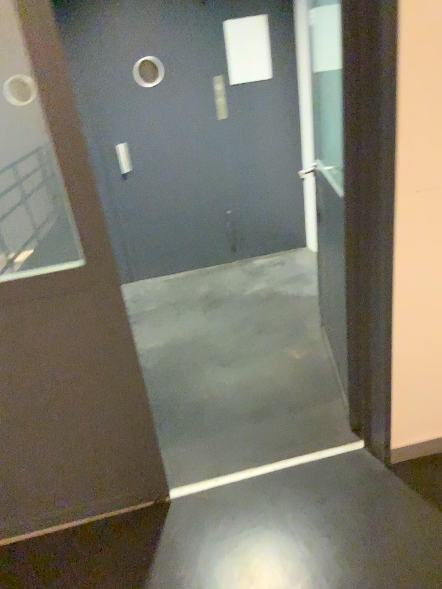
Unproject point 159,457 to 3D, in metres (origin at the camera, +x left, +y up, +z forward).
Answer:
(0.25, -0.69, 1.97)

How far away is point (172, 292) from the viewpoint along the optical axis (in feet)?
12.2

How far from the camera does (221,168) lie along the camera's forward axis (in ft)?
12.7

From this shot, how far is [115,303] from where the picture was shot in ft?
5.25

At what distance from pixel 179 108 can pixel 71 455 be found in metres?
2.68

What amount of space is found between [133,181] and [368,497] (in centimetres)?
280

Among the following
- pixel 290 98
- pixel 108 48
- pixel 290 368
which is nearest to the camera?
pixel 290 368

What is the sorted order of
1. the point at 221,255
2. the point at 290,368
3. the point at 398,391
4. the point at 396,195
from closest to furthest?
the point at 396,195 → the point at 398,391 → the point at 290,368 → the point at 221,255

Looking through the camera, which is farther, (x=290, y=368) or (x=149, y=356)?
(x=149, y=356)

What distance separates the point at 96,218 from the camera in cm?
148

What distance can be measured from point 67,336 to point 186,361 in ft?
4.22

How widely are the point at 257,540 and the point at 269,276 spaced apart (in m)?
2.31

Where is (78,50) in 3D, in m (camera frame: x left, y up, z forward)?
(0.97, 1.62, 3.33)

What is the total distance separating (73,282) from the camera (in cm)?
155

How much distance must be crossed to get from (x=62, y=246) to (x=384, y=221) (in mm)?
1019

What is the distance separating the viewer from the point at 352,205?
5.86ft

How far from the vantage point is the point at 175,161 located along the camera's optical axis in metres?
3.77

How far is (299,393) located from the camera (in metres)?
2.43

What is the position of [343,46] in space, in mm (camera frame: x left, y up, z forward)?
(-394, 775, 1560)

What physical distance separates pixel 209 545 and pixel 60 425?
0.68m

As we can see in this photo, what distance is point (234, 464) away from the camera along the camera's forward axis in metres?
2.06

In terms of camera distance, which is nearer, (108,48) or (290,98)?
(108,48)

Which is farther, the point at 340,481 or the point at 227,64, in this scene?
the point at 227,64
